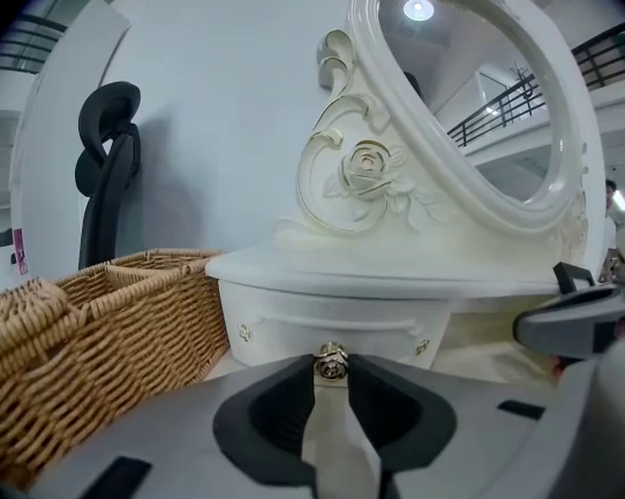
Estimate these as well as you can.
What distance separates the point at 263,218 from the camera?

Around 280 mm.

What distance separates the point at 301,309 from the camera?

Around 109 mm.

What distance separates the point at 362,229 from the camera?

Around 220 mm.

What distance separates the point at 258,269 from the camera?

Around 114 mm.

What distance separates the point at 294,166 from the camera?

Around 255 mm.

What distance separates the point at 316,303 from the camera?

Around 106 mm.

